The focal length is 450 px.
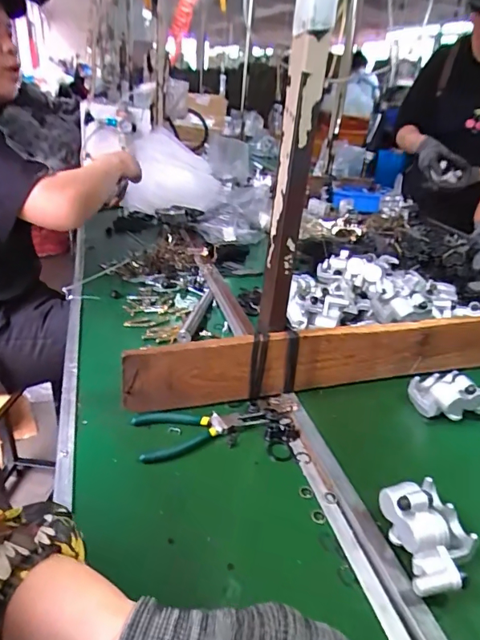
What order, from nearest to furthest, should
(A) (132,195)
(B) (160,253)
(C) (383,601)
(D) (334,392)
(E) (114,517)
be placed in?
(C) (383,601) < (E) (114,517) < (D) (334,392) < (B) (160,253) < (A) (132,195)

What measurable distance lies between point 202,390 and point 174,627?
1.201 feet

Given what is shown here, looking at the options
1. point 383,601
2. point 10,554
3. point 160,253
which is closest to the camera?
point 10,554

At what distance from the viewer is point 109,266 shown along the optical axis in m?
1.005

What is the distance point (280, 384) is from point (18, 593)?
1.376 ft

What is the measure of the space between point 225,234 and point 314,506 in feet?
2.793

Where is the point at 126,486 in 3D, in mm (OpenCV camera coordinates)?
(-120, 176, 478)

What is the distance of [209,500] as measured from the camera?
18.77 inches

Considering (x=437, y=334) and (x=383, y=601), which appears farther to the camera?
(x=437, y=334)

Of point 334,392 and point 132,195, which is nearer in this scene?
point 334,392

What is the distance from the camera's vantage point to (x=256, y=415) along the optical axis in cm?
58.3

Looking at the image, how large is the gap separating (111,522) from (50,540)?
17.3 centimetres

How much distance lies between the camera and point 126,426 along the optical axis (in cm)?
55.2

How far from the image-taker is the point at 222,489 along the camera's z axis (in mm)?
491

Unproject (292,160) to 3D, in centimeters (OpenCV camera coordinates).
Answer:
(5.6, -17.0, 48.3)

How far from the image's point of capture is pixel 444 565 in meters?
0.394

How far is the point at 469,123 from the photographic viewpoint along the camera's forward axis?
146.0 cm

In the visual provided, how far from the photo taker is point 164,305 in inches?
33.52

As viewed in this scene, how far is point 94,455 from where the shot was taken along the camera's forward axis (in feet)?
1.676

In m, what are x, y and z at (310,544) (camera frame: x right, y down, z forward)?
(0.069, 0.221, 0.445)

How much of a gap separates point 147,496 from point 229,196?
3.420 ft

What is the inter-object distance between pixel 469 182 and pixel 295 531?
1.294 m

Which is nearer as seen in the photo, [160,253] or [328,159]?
[160,253]
